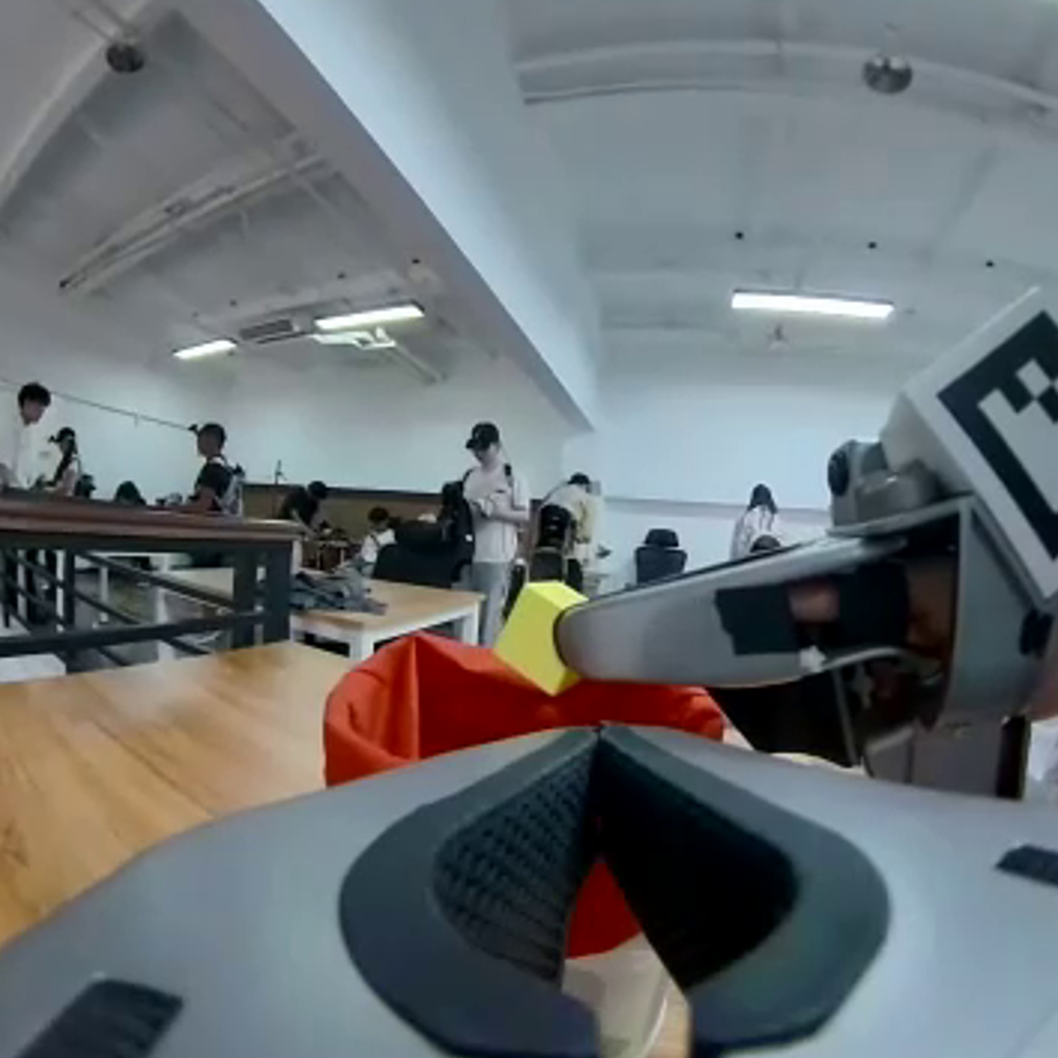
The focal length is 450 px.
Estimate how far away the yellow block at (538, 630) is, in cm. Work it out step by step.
Actual span ≈ 3.7 cm
Edges: (535, 681), (542, 580)
Span in pixels = sqrt((542 - 535)^2 + (681 - 580)^2) = 101 px
Distance = focal length * actual span / span in pixels = 450 * 3.7 / 101 = 16.5 cm
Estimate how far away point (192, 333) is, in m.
4.22
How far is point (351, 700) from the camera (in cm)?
17.7
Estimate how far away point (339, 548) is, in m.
4.25
